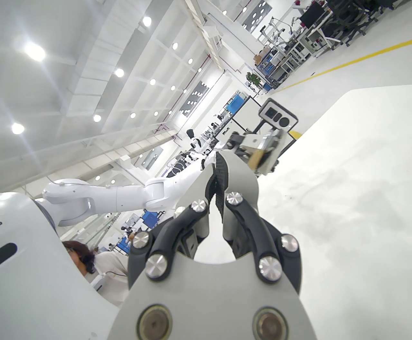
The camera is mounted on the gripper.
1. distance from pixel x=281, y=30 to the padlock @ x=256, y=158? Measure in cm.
roughly 701.4 centimetres
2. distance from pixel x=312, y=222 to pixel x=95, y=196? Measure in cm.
roughly 61.1 centimetres
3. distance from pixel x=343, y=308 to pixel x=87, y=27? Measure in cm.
roughly 407.1 centimetres
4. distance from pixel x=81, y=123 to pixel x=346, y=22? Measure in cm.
roughly 612.6 centimetres
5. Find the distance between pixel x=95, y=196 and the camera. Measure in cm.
Around 49.9 centimetres.
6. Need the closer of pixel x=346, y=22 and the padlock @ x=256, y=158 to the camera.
The padlock @ x=256, y=158 sits closer.
